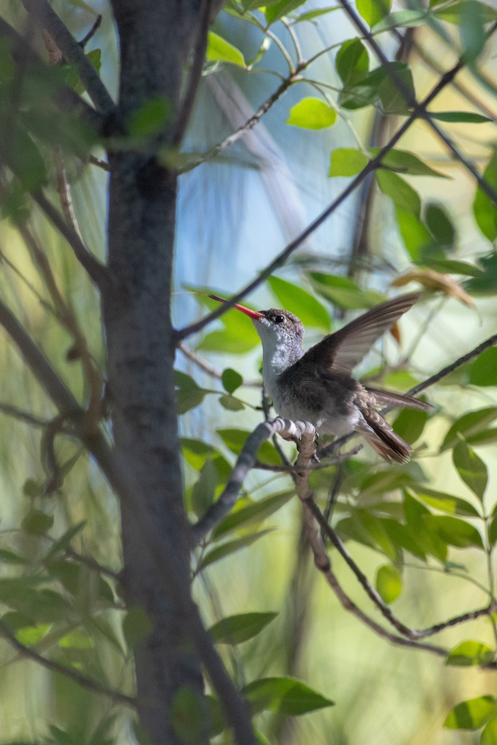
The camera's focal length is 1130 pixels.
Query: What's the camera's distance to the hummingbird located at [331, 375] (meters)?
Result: around 0.452 meters
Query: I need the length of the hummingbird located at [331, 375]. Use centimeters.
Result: around 10.0 centimeters
